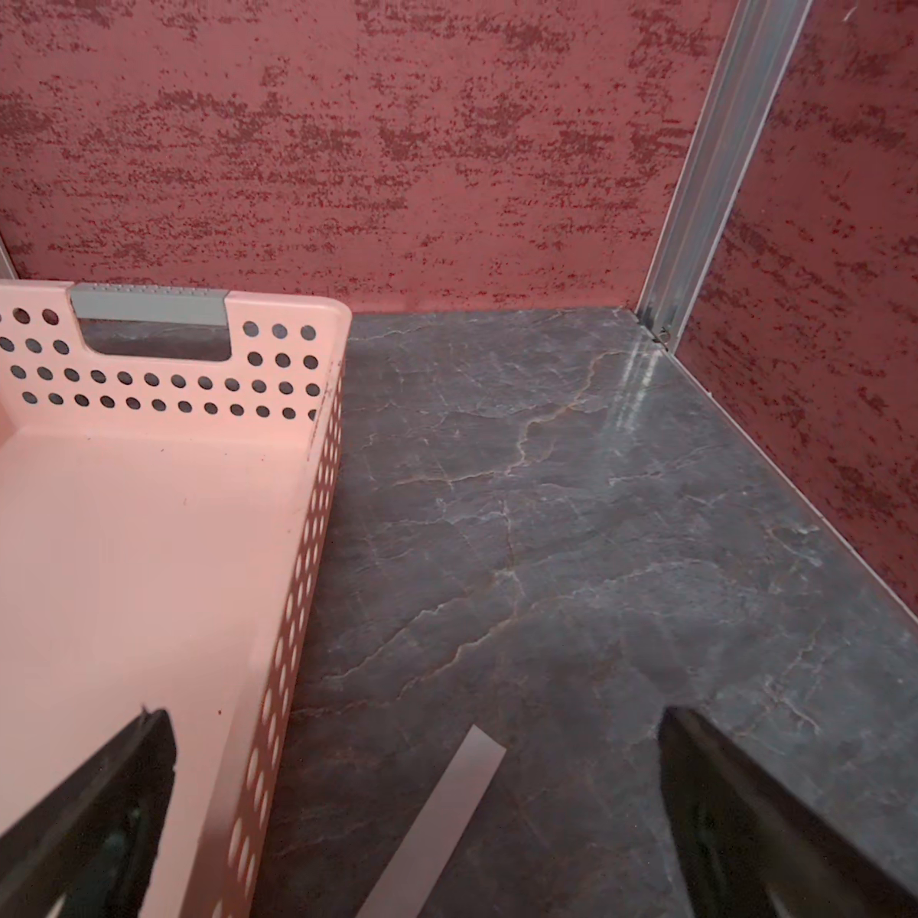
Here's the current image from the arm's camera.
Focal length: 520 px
gripper translation to the white strip at (445, 810):
8 mm to the right, 94 mm down, 45 mm forward
